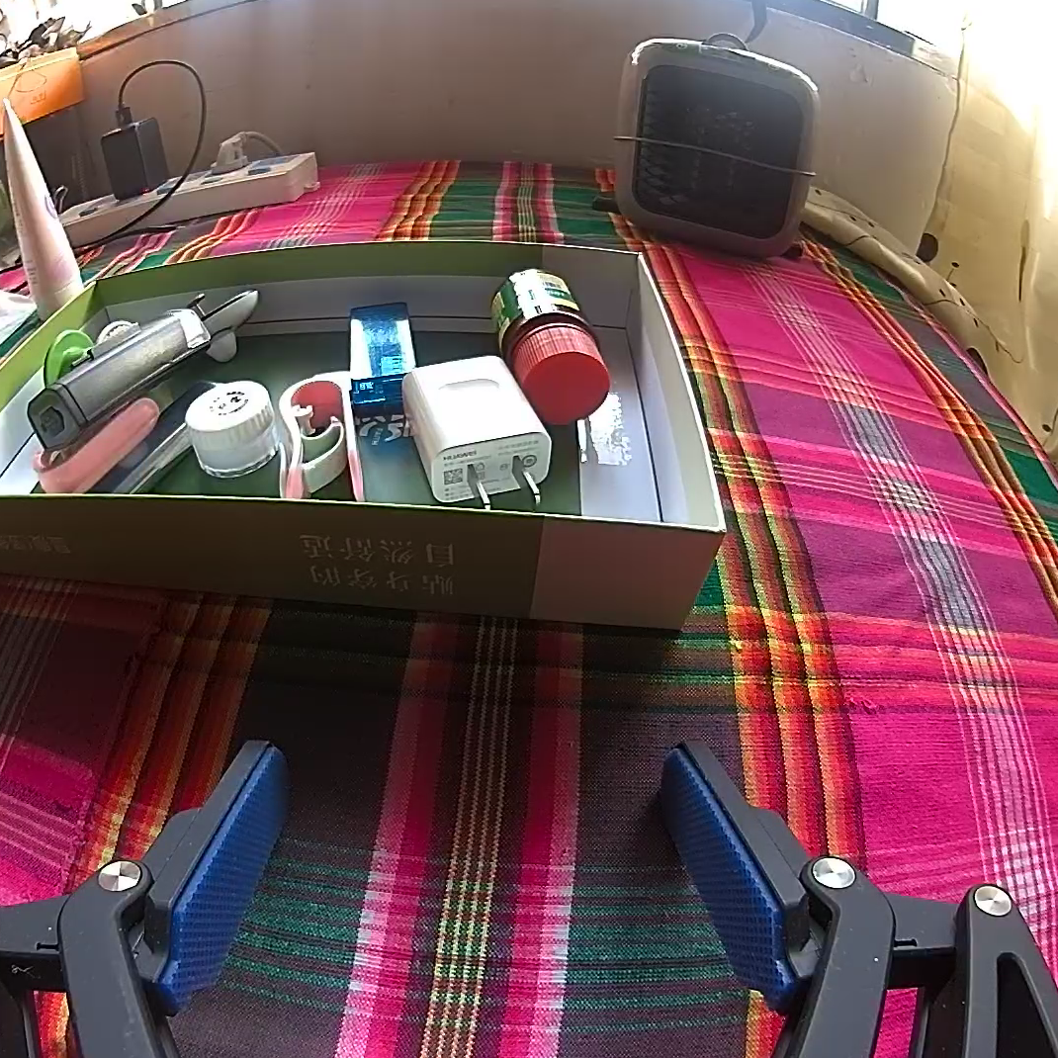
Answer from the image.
Operator: Judging by the image, how wide do you think the white charger at (480, 426) is? Roughly is fine. Tell me briefly.
Robot: Somewhere near 3 cm.
Operator: Which sits further from the lens, the white jar at (232, 426) or the small grey heater at (722, 144)? Tell me briefly.
Robot: The small grey heater is further away.
Operator: Would you say the shallow green cardboard box at (316, 565) or the white charger at (480, 426) is farther from the camera? Tell me briefly.
Robot: It's the white charger.
Operator: hey which is further back, the red-capped bottle at (554, 352) or the blue packet at (381, 347)
Tell me briefly.
Robot: The blue packet is further.
Operator: depth of the pink clip at (315, 421)
Roughly is fine. Tell me briefly.
Robot: Approximately 17 cm.
Operator: how far is the white charger at (480, 426) from the white jar at (232, 426) in real life
Roughly is fine. Tell me briefly.
Robot: Close to 7 cm.
